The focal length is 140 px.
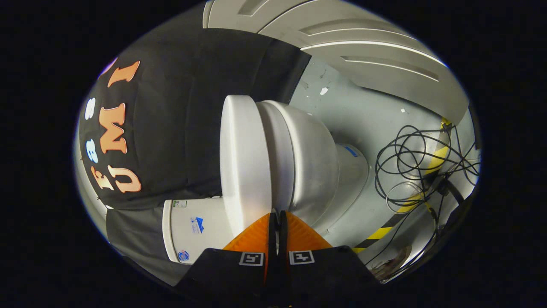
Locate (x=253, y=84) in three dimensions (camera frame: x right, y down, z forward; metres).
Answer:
(-0.186, -0.634, 0.909)

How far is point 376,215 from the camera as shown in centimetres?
36.0

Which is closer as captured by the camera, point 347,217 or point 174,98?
point 347,217

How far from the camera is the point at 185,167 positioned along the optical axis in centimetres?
103.0

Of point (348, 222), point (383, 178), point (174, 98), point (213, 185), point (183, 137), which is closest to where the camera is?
point (383, 178)

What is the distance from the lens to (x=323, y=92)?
672 mm

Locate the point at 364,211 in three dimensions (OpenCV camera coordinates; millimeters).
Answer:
(337, 242, 410)

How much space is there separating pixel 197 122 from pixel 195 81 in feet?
1.156

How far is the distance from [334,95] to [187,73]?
93.9cm

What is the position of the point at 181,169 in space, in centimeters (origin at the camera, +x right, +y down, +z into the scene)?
(-86.6, 13.6, 102.2)

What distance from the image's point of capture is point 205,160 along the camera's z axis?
1.116m

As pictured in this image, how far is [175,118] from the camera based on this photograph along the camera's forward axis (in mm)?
747

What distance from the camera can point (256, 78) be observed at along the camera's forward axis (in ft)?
2.897

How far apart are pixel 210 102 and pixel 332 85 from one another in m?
0.818

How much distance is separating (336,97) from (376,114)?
25.8 centimetres

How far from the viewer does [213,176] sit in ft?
4.185

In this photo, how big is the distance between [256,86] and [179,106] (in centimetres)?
61.1

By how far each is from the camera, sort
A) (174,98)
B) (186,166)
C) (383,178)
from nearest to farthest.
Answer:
(383,178) < (174,98) < (186,166)

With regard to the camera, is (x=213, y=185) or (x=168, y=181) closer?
(x=168, y=181)

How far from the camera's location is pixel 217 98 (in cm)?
84.4

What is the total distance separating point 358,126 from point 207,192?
1.532m

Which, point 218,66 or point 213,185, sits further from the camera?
point 213,185

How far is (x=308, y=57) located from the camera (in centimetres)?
82.6
